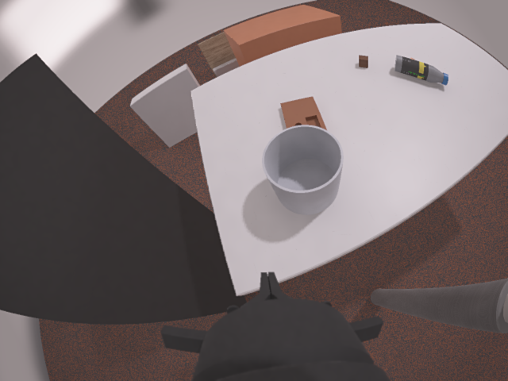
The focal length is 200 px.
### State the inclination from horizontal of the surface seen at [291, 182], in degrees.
roughly 0°

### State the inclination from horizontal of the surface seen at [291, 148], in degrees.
roughly 89°

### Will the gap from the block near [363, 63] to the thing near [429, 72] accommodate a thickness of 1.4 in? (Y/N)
Y

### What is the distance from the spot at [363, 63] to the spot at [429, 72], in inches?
roughly 6.7 in

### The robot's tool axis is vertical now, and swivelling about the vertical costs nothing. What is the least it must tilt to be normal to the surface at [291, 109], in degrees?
roughly 0°

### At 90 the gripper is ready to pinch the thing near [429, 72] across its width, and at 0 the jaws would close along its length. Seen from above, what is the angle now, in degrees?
roughly 30°

